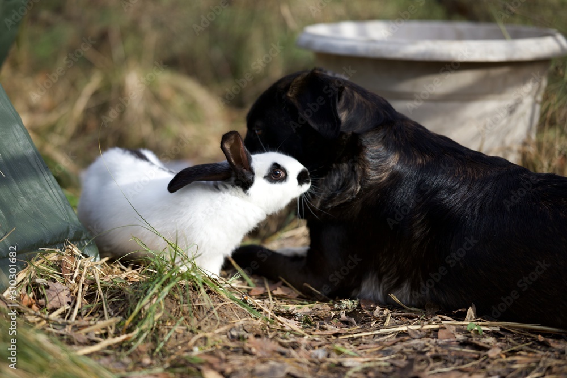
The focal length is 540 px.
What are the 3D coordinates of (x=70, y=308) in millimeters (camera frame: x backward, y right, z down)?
(-2543, -1014, 566)

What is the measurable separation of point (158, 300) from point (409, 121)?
1859 millimetres

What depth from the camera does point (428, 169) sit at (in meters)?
3.04

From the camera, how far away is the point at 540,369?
7.67 ft

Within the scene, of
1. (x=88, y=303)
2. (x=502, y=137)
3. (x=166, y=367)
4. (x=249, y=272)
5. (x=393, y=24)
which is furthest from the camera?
(x=393, y=24)

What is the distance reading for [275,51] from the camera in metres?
8.46

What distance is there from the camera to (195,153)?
22.2ft

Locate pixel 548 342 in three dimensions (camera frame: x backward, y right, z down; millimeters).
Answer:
(-2611, 1293, 749)

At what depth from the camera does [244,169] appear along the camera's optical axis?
291 cm

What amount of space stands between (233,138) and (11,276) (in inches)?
50.1

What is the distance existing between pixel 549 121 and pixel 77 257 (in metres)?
4.52

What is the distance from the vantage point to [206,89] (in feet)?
27.9

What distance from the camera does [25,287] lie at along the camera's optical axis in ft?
8.53

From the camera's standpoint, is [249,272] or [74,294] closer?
[74,294]

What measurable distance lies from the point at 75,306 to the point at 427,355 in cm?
167

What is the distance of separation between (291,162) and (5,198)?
151 centimetres

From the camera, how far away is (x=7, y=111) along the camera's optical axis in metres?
3.01

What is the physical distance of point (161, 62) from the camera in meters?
7.71

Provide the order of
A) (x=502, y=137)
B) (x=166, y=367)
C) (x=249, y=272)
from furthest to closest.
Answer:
(x=502, y=137), (x=249, y=272), (x=166, y=367)

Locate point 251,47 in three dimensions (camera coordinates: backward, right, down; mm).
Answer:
(-8602, -515, -2268)

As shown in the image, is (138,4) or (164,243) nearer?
(164,243)

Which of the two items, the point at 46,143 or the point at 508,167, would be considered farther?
the point at 46,143

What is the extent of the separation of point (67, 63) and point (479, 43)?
5.45 m
